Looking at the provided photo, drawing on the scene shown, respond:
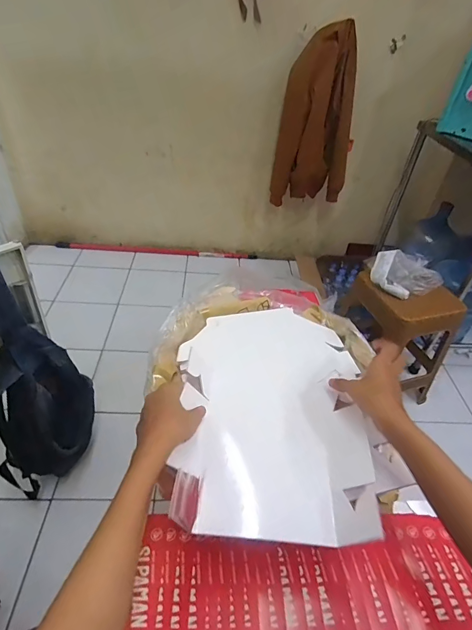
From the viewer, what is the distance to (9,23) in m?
1.373

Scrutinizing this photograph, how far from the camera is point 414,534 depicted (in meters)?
0.536

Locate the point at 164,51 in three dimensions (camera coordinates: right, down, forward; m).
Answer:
(-0.291, -1.078, 1.492)

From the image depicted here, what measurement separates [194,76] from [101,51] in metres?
0.383

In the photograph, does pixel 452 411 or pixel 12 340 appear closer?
pixel 12 340

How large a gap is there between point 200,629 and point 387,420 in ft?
1.123

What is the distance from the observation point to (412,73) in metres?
1.613

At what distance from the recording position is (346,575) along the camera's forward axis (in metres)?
0.494

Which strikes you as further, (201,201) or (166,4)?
(201,201)

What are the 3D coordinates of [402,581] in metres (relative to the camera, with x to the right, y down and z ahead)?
(0.225, 0.359, 0.493)

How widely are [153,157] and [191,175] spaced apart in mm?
200

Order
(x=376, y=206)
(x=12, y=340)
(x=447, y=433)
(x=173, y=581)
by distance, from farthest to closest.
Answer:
(x=376, y=206) → (x=447, y=433) → (x=12, y=340) → (x=173, y=581)

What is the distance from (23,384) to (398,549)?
79.1 centimetres

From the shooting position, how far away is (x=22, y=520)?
105.3 centimetres

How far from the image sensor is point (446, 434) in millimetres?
1268

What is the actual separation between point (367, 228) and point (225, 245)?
2.642ft

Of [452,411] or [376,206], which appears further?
[376,206]

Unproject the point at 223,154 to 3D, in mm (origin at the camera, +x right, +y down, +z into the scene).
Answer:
(-60, -762, 1734)

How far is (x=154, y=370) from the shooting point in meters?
0.551

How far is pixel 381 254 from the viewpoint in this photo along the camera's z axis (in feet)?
3.963

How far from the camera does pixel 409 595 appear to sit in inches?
18.99

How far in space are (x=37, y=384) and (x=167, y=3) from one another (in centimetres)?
145.9

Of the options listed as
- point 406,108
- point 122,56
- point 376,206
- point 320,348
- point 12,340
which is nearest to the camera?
point 320,348
